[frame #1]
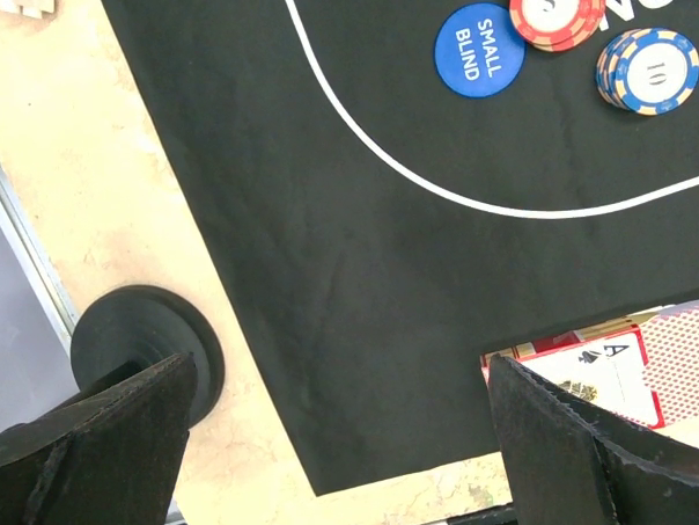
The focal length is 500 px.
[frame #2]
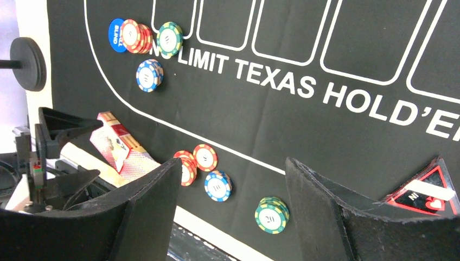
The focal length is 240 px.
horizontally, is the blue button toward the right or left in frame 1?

right

